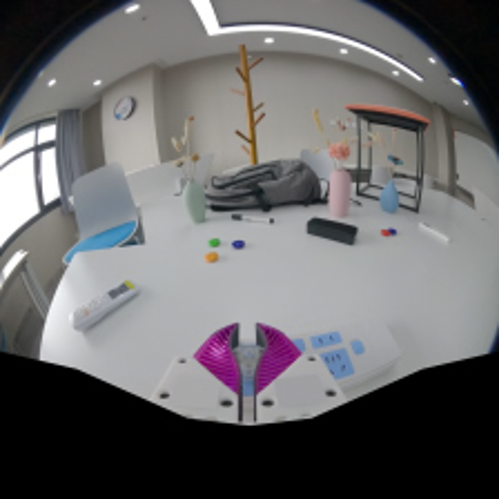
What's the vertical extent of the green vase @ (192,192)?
5.3 inches
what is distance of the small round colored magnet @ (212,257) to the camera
16.5 inches
